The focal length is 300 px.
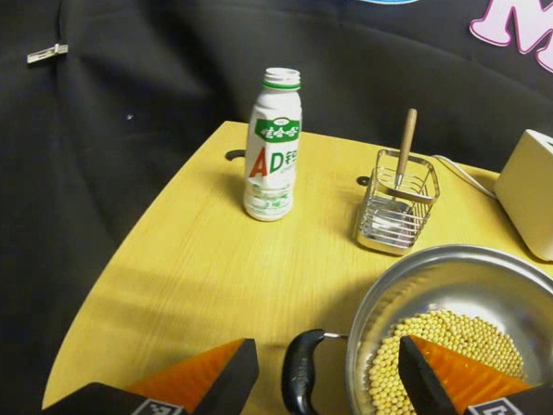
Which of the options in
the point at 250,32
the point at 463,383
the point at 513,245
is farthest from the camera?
the point at 250,32

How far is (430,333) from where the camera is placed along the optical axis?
0.791 ft

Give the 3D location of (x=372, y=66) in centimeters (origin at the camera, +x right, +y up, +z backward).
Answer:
(19.3, 35.0, -56.2)

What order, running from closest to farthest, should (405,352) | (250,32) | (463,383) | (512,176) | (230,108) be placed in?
(463,383)
(405,352)
(512,176)
(250,32)
(230,108)

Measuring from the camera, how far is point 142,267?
0.954ft

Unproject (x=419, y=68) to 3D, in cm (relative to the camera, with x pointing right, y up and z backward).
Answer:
(29.9, 35.5, -54.3)

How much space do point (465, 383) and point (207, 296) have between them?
0.786 ft

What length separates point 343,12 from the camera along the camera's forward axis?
48.3 cm

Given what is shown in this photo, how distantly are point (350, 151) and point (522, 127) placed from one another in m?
0.517

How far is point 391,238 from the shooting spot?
0.328 m

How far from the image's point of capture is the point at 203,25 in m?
0.508

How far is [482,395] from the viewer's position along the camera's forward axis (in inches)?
2.74

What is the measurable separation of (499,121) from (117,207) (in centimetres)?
101.3

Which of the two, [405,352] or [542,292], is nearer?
[405,352]

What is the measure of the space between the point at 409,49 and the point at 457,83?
0.149 metres

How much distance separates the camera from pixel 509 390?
0.065 m

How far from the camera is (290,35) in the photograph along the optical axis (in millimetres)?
533

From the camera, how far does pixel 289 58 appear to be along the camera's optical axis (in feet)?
1.862

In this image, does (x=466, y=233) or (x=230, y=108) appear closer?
(x=466, y=233)

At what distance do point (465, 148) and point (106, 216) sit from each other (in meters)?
0.953

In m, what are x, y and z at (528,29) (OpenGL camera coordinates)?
(0.555, 0.495, -0.384)

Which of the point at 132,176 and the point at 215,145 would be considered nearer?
the point at 215,145

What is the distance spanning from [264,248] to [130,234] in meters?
0.163
